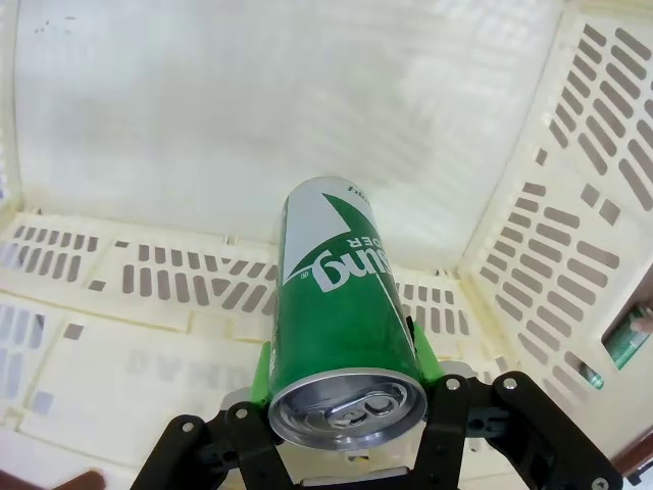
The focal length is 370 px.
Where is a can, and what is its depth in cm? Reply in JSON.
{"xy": [345, 377], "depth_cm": 11.0}
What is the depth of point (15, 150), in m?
0.197
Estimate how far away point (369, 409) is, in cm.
11.7
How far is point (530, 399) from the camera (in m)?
0.090
